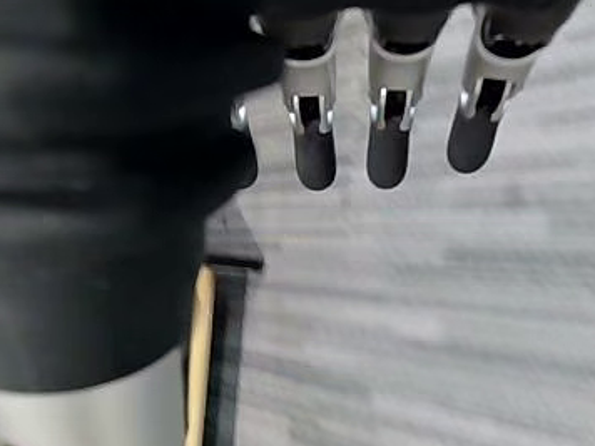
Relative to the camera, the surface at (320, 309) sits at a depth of 0.785 m.
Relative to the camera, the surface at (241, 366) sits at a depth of 0.872 m.
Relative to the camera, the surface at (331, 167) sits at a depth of 0.191 m.
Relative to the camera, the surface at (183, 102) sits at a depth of 0.058 m.
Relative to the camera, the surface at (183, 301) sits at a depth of 0.069 m.
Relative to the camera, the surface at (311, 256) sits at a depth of 0.809 m.
